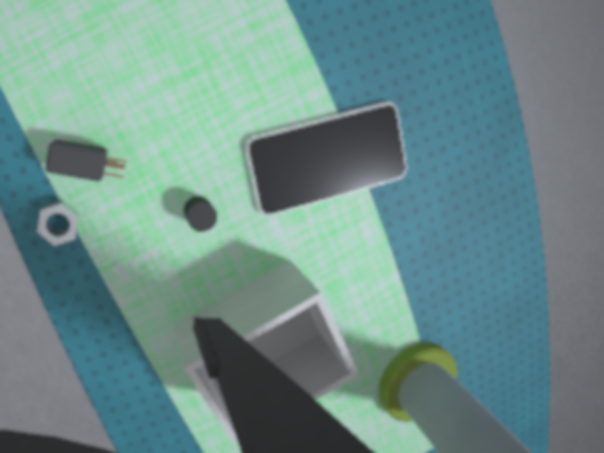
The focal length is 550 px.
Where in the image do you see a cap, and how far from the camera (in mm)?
[201,214], 438 mm

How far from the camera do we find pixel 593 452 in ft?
7.371

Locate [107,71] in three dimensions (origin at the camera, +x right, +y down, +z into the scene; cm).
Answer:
(-15.5, -12.7, 41.1)

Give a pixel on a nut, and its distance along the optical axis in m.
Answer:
[50,231], 0.419 m

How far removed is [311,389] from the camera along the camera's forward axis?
0.462m

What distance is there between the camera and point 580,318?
6.345 ft

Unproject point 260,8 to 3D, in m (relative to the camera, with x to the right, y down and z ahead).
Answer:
(-0.029, -0.183, 0.439)

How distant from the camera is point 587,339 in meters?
1.985

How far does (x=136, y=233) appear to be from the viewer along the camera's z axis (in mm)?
453

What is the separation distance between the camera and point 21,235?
1.383ft

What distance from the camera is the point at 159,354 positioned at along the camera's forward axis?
0.489m

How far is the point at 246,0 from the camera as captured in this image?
1.424ft

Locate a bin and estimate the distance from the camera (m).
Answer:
[282,343], 0.522 m

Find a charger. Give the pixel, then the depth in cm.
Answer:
(80, 160), 39.3 cm

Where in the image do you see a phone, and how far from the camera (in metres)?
(324, 158), 0.482 metres
